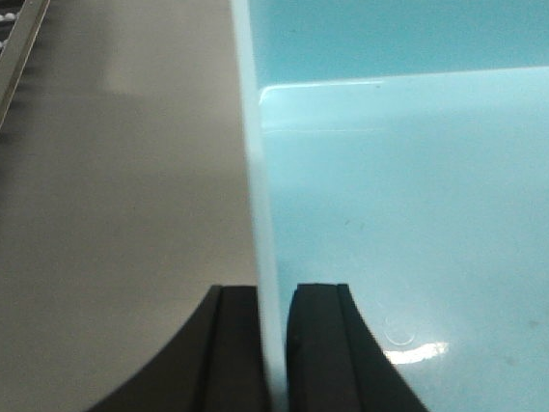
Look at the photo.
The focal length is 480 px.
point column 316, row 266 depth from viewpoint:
8 in.
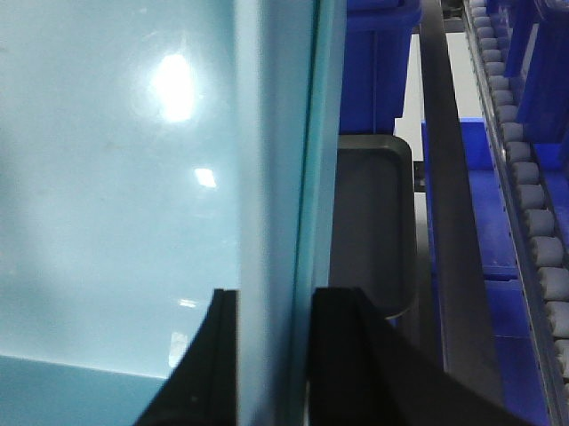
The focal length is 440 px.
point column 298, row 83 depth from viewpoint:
4 in.
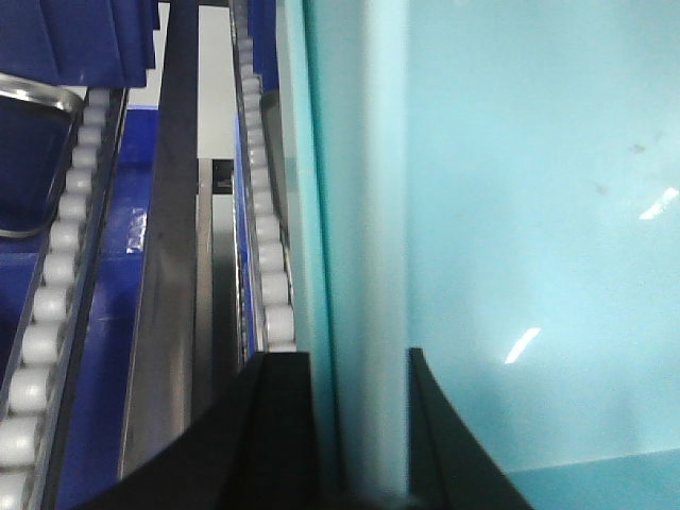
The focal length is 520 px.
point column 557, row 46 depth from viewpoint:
7 in.
